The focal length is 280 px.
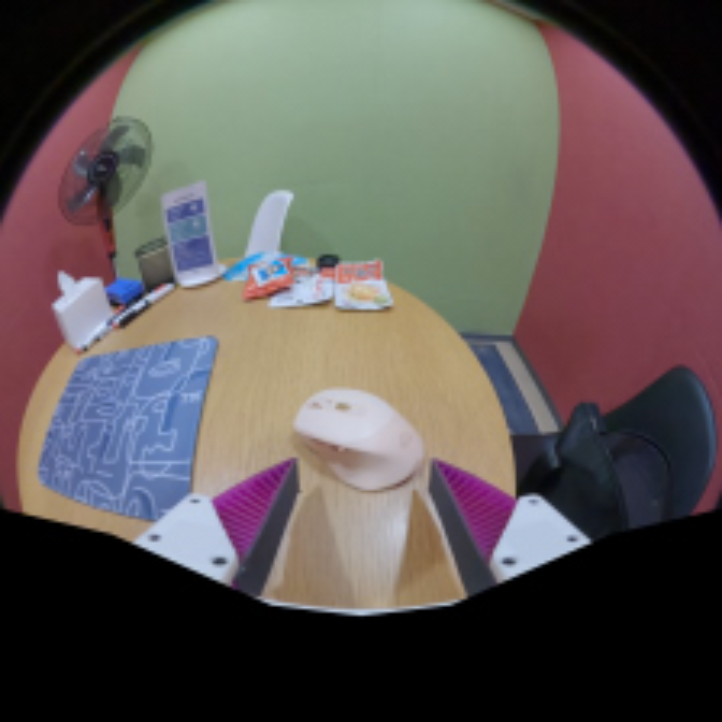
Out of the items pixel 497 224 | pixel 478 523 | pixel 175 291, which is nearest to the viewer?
pixel 478 523

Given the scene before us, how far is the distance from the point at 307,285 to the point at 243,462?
0.311 meters

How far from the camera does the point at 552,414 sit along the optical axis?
3.929 feet

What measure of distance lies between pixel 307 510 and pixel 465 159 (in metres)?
1.338

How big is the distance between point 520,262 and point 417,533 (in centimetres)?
150.4

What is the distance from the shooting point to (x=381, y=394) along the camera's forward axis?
0.285 meters

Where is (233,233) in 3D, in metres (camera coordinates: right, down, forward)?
(-0.598, -0.592, 1.129)

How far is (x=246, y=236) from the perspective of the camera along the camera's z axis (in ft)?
3.770

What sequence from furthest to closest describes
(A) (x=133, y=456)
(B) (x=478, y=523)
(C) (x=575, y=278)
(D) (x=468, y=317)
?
(D) (x=468, y=317)
(C) (x=575, y=278)
(A) (x=133, y=456)
(B) (x=478, y=523)

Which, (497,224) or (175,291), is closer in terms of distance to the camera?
(175,291)

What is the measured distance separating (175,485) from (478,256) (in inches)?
57.11

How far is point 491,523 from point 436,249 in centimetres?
133.3

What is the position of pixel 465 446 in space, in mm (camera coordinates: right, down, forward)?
(96, 79, 239)

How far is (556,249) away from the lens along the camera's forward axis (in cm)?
108.1

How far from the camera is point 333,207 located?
1098 millimetres

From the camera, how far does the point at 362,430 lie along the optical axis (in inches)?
8.09

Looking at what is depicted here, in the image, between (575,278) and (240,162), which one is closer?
(240,162)

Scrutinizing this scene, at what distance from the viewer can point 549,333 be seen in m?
1.224

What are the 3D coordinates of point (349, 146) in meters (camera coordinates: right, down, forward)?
(-0.048, -0.877, 0.911)

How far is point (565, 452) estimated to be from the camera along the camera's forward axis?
30.6 centimetres

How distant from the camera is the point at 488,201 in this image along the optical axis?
1064mm

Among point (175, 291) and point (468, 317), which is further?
point (468, 317)

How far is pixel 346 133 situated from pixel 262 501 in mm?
1247
